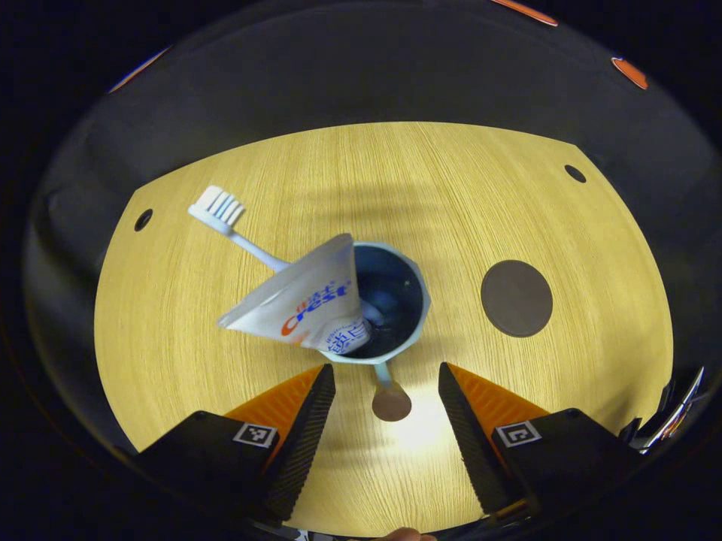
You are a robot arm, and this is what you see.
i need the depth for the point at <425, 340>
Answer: Roughly 26.0 cm.
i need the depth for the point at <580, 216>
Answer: Roughly 31.0 cm.
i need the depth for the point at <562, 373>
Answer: Roughly 21.4 cm.
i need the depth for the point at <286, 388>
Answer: Roughly 11.5 cm.
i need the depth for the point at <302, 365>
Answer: Roughly 26.4 cm.
